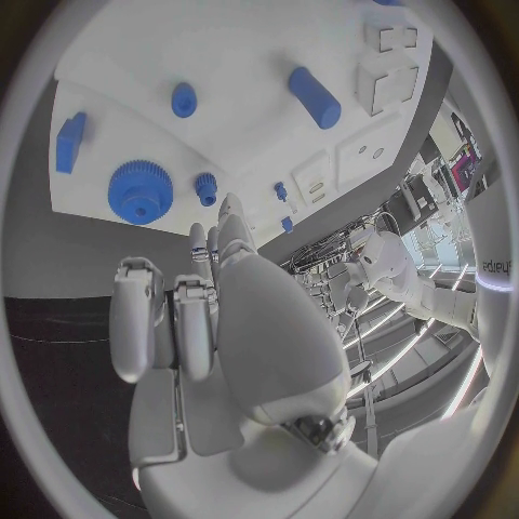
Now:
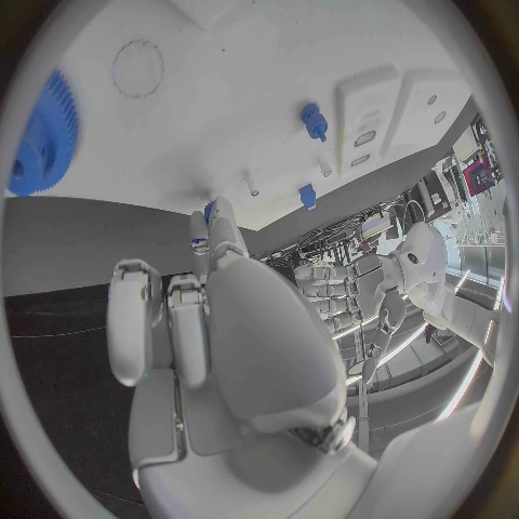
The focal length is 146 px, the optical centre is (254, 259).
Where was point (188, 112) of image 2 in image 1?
[221, 196]
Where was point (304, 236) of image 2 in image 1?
[295, 252]
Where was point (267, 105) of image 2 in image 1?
[256, 188]
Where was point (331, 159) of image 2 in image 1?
[298, 201]
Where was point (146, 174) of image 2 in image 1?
[195, 221]
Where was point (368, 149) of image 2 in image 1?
[321, 192]
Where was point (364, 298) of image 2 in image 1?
[336, 295]
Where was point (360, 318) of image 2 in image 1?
[333, 307]
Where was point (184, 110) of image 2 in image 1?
[219, 195]
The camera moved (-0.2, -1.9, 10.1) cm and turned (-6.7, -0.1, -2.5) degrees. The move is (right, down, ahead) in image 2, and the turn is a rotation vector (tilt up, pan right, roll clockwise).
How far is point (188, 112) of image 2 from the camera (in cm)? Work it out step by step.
Match in image 1: (221, 196)
Lens distortion: too large to triangulate
Depth ≈ 5.8 cm
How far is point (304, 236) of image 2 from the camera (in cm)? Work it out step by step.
Match in image 1: (295, 252)
Lens distortion: small
With the camera's turn undone = (295, 252) rotated by (6.7, 0.1, 2.5) degrees = (296, 237)
Disparity in x = 296 - 304 = -8 px, too small to triangulate
Depth ≈ 54.2 cm
